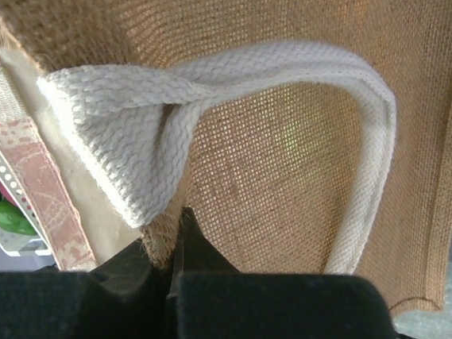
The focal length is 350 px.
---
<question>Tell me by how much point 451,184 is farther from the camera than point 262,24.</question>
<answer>Behind point 262,24, at a greater camera distance, sits point 451,184, by 12 centimetres.</answer>
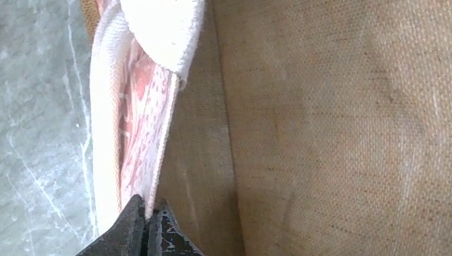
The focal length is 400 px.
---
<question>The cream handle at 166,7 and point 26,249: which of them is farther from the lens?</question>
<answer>Between the cream handle at 166,7 and point 26,249, the object deeper in the scene is point 26,249.</answer>
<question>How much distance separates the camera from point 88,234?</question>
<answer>The camera sees point 88,234 at a depth of 39 centimetres.</answer>
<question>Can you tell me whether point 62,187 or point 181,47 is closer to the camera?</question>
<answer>Of point 62,187 and point 181,47, the lower depth value goes to point 181,47.</answer>
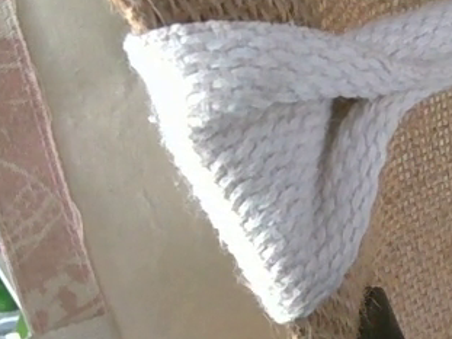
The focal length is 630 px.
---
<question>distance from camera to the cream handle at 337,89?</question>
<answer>The depth of the cream handle at 337,89 is 9 centimetres.</answer>
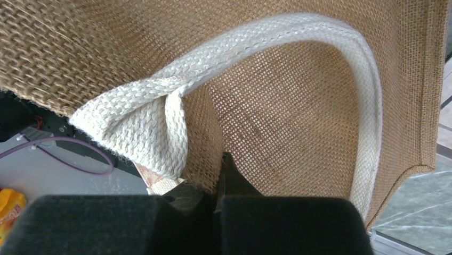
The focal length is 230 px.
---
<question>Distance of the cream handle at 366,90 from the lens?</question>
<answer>Measured from the camera, the cream handle at 366,90 is 19 centimetres away.</answer>
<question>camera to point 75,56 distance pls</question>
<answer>Point 75,56 is at a depth of 8 centimetres.</answer>
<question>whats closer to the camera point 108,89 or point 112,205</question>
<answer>Measured from the camera, the closer of point 108,89 and point 112,205 is point 112,205.</answer>
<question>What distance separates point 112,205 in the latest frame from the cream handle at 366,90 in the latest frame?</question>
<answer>The cream handle at 366,90 in the latest frame lies at a distance from point 112,205 in the latest frame of about 20 centimetres.</answer>
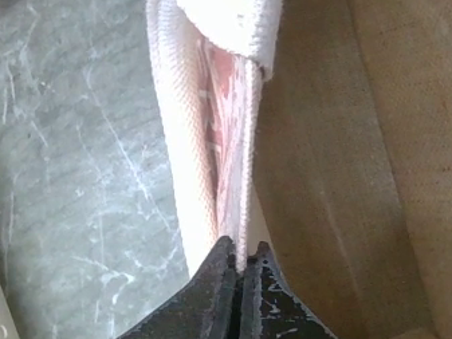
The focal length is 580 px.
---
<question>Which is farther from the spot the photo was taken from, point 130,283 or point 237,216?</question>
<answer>Comparing point 130,283 with point 237,216, the object at greater depth is point 130,283.</answer>
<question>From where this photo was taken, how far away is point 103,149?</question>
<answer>Measured from the camera, point 103,149 is 41 centimetres away.</answer>
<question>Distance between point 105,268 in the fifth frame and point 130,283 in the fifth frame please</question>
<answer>Measured point to point, point 105,268 in the fifth frame and point 130,283 in the fifth frame are 2 centimetres apart.</answer>
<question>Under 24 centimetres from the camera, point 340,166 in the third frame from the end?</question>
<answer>Yes.</answer>
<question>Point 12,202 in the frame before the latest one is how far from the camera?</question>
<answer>The distance between the lens and point 12,202 in the frame before the latest one is 62 centimetres.</answer>
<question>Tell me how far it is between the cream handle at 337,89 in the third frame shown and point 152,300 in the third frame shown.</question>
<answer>Going straight from the cream handle at 337,89 in the third frame shown to point 152,300 in the third frame shown covers 20 centimetres.</answer>
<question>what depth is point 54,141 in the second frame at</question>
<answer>The distance between the lens and point 54,141 in the second frame is 38 centimetres.</answer>
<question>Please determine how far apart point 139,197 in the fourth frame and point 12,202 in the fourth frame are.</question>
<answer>The distance of point 139,197 in the fourth frame from point 12,202 in the fourth frame is about 84 centimetres.</answer>
